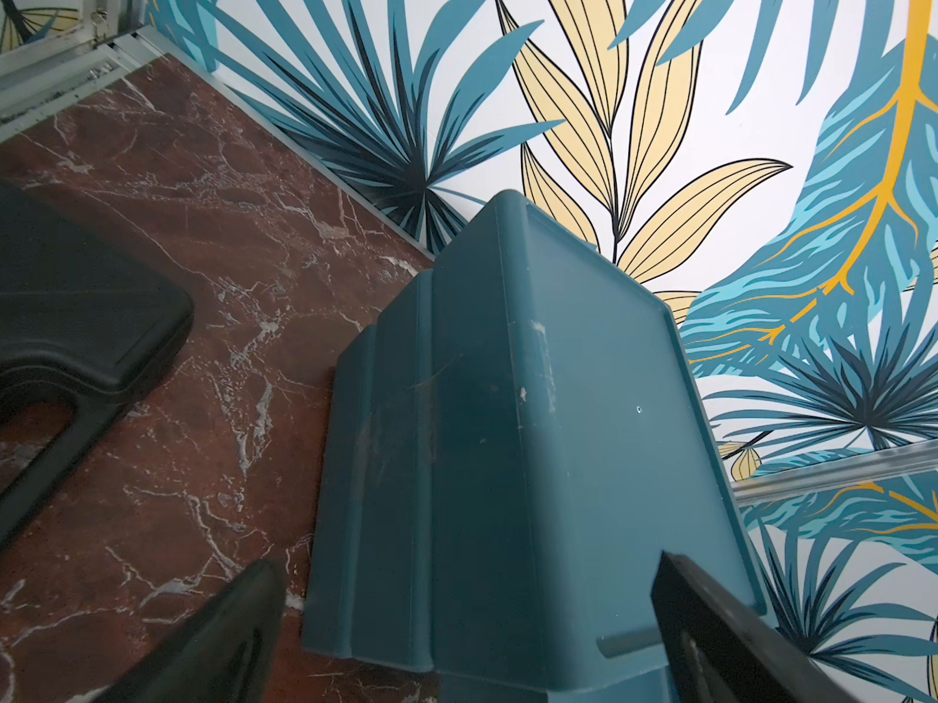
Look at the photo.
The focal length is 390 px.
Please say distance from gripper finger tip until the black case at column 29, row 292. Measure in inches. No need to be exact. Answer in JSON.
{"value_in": 10}
